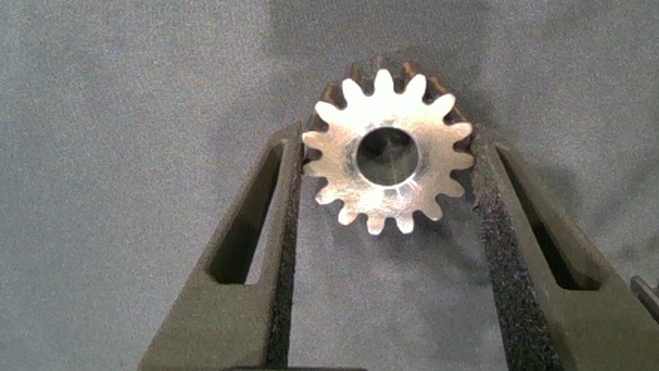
**Question:** does the point at (297,143) sit closer to the lens than the point at (99,198) does
**Answer:** Yes.

**Question:** Work out how far the point at (494,18) is from the camera's viewpoint.
**Answer:** Around 12.6cm.

**Question:** How far is the smaller gear at (388,155) from where the picture was taken?
**Answer:** Around 12.9cm.

